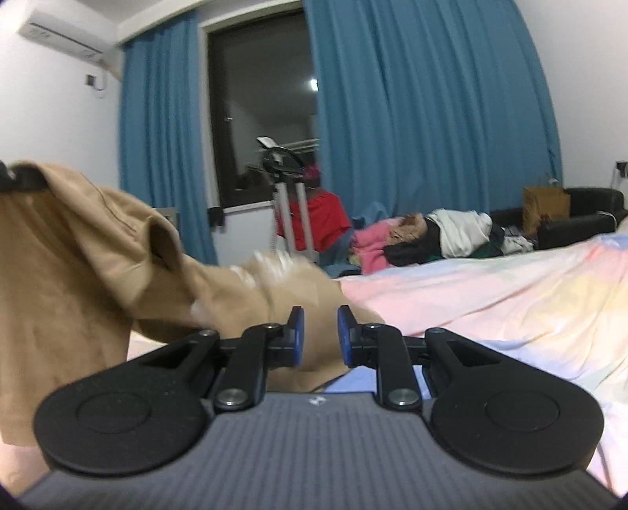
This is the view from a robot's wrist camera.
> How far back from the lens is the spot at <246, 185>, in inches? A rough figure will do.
76 inches.
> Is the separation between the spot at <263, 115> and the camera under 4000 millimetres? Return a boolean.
True
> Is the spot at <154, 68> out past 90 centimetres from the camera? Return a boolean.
True
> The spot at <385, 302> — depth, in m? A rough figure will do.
0.48 metres.
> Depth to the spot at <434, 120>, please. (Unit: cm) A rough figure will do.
145 centimetres.
